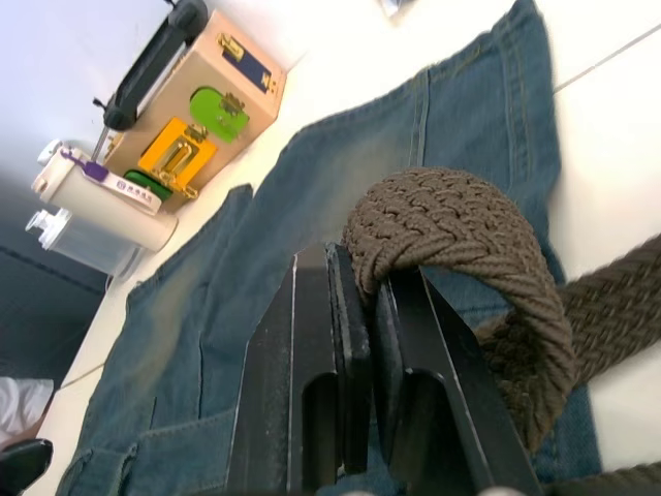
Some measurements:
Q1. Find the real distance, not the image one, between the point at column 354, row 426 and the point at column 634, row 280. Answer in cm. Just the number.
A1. 10.0

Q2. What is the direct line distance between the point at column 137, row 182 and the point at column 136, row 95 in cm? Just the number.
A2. 13.9

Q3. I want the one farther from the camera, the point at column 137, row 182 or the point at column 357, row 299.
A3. point at column 137, row 182

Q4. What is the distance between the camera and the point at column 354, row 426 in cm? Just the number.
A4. 6.3

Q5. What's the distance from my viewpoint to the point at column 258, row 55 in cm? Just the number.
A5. 57.2

